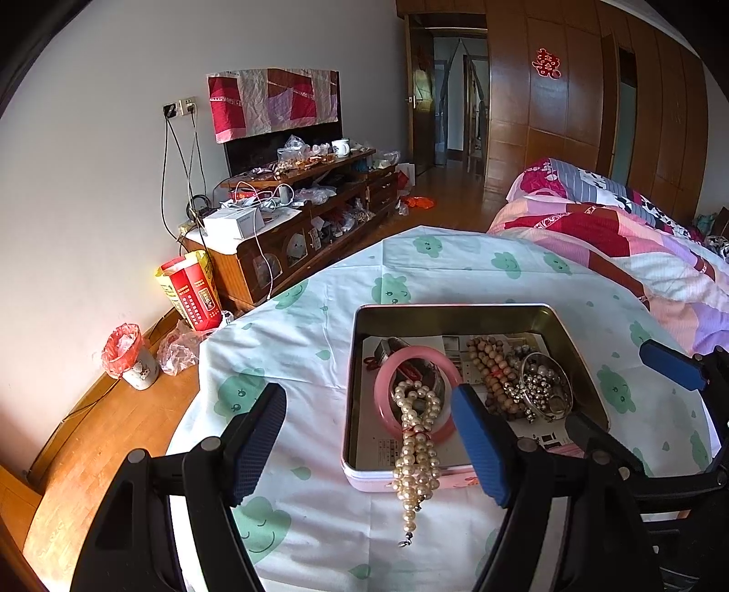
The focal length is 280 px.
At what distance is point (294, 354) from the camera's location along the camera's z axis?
10.05 inches

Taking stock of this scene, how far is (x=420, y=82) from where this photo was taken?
7.606 ft

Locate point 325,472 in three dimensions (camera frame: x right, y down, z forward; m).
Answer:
(-0.030, 0.113, 0.175)

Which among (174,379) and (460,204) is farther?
(460,204)

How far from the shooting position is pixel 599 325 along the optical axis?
26.4 centimetres

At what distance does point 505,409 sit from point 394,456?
3.70 inches

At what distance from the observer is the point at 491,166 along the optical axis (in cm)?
245.9

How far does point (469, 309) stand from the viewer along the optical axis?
247mm

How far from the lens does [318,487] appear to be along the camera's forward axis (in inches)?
6.47

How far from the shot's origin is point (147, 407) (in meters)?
0.825

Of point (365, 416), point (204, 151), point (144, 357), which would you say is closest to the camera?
point (365, 416)

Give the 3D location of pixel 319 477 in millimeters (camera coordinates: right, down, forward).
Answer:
(-34, 115, 171)

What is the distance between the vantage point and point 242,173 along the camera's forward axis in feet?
3.751

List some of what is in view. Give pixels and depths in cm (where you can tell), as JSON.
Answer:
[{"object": "pink bangle", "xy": [381, 401]}, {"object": "wooden bead bracelet", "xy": [490, 364]}, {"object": "pink metal tin", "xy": [588, 387], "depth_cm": 16.9}, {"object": "small bin", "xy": [130, 355], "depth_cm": 78.0}, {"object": "pearl necklace", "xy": [417, 456]}, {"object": "cluttered wooden TV cabinet", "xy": [296, 219], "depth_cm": 113.9}]

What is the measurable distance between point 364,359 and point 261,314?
0.136 m

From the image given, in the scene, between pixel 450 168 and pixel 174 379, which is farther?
pixel 450 168

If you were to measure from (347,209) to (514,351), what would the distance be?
59.65 inches

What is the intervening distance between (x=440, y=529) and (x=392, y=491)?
45 mm
